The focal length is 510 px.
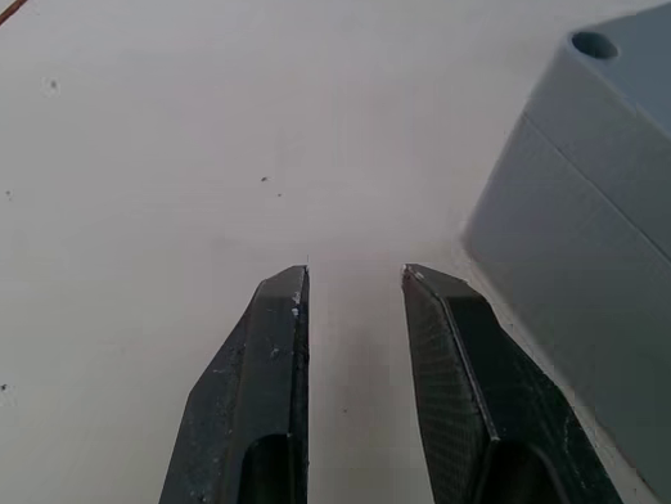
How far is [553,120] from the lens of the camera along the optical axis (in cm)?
9.8

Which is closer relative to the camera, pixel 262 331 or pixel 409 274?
pixel 262 331

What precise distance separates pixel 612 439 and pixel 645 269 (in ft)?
0.155

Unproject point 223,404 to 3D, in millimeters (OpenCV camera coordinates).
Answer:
(-14, 19, 64)

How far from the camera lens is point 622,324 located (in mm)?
100

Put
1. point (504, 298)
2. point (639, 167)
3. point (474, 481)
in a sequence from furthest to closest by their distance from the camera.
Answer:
point (504, 298), point (639, 167), point (474, 481)

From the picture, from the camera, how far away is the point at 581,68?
0.089 meters

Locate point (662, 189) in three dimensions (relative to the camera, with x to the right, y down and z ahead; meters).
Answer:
(0.053, -0.010, 0.083)

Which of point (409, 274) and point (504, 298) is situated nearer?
point (409, 274)

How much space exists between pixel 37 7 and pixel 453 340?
204 mm

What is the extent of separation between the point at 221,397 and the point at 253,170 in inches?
3.82

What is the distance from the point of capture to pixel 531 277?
120 millimetres

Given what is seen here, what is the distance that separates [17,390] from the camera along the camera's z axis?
11.4 cm

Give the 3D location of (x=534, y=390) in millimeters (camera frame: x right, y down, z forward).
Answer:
(25, 17, 65)

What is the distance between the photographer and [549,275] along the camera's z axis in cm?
11.4

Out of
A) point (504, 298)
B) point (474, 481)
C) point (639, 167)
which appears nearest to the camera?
point (474, 481)

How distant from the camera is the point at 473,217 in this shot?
131mm

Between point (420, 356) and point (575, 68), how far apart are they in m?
0.057

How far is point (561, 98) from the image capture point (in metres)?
0.095

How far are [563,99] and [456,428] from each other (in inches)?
2.49

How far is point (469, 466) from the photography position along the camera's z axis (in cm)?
6.3

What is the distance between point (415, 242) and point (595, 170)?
5.5cm

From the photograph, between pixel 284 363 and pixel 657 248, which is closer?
pixel 284 363
